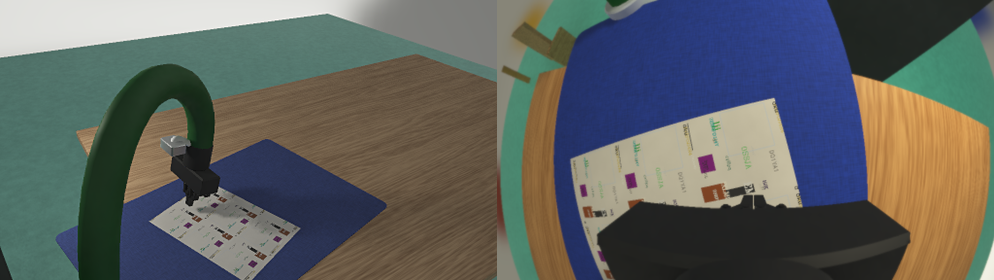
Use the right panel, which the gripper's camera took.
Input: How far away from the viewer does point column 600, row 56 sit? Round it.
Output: 21 cm
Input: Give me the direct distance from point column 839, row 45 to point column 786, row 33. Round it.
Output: 7 cm
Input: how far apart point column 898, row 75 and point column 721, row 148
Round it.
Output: 170 cm
